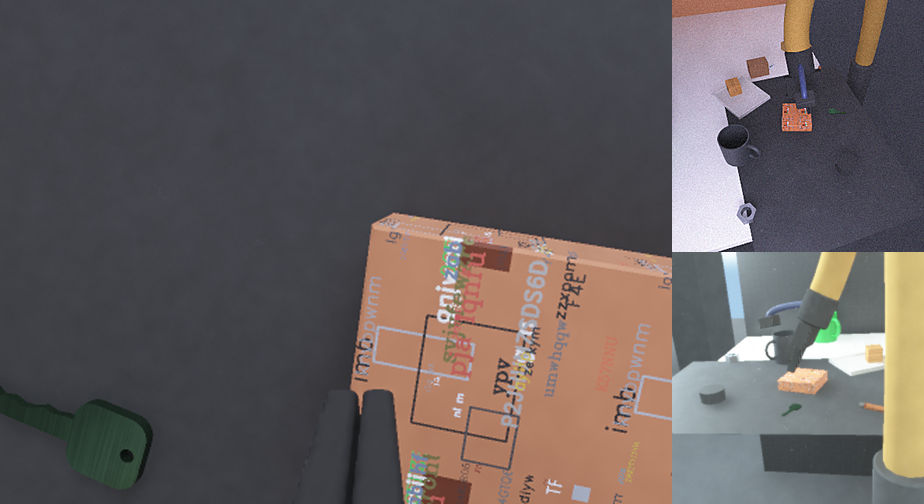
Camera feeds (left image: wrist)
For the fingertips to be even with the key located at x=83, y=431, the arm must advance 37 mm.
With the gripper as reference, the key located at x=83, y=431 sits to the left.
